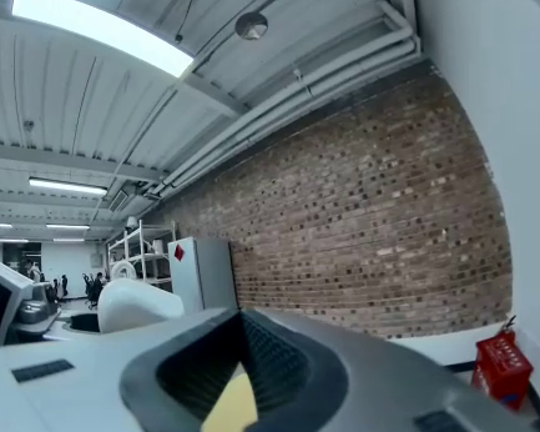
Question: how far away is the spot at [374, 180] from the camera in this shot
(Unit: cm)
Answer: 144.8 centimeters or so.

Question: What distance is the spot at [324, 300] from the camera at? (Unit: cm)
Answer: 160.8 centimeters, roughly.

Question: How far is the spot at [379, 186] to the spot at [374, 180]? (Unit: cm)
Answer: ~6.4 centimeters

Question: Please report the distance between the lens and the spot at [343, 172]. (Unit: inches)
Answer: Close to 62.2 inches.

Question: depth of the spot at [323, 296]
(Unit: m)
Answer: That's 1.614 meters.

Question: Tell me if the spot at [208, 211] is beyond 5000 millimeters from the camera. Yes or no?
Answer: No.

